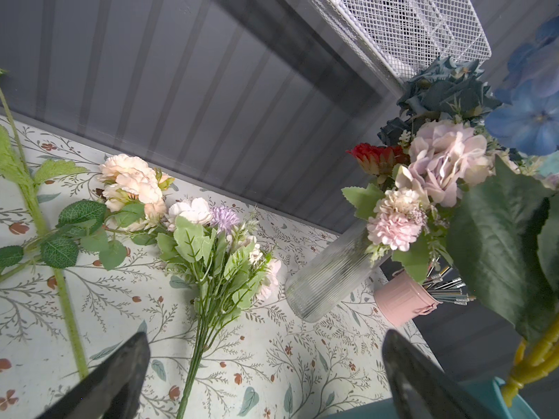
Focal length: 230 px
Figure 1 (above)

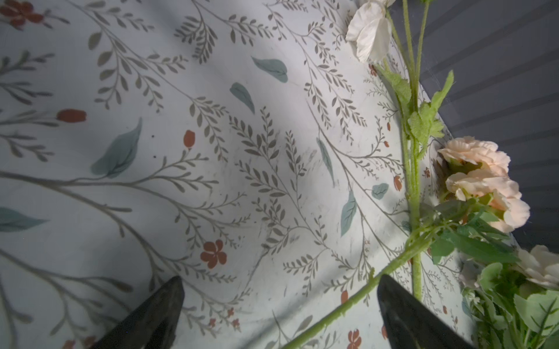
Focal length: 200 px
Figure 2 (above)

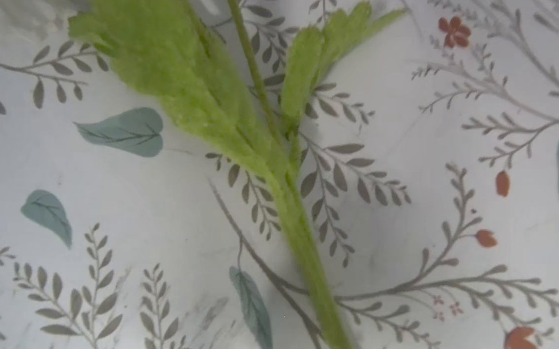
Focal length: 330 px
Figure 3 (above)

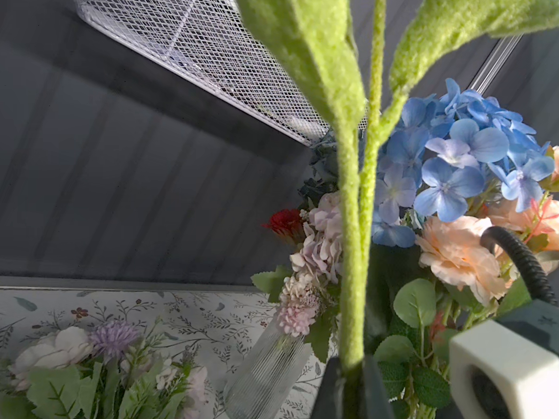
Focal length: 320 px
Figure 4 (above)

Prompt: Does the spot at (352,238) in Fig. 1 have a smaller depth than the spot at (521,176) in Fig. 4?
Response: no

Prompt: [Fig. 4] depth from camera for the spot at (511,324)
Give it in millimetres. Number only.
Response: 92

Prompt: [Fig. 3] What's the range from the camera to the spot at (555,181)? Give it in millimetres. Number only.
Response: 132

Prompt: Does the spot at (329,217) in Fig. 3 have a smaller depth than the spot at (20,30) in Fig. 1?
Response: yes

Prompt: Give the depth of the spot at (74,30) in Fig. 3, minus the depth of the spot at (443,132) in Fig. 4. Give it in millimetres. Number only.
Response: -65

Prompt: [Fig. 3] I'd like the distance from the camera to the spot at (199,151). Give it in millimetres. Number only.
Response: 133

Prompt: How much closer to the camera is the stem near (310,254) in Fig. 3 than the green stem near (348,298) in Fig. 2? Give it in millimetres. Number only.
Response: 27

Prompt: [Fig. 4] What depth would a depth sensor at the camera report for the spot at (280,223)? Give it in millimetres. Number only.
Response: 422

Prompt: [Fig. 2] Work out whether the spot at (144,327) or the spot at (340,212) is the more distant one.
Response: spot at (340,212)

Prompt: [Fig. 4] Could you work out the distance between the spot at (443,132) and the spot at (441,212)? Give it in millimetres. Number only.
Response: 54

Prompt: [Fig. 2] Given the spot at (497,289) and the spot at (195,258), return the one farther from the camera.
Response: spot at (497,289)

